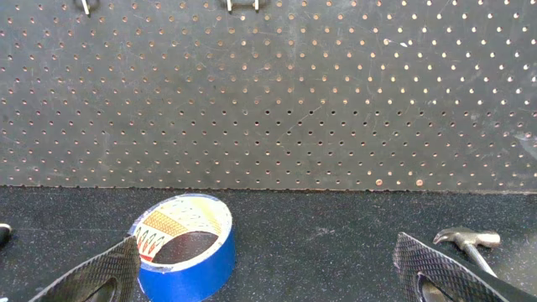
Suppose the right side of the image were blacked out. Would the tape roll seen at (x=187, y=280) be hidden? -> no
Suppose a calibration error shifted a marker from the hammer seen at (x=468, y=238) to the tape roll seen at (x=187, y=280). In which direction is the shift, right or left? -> left
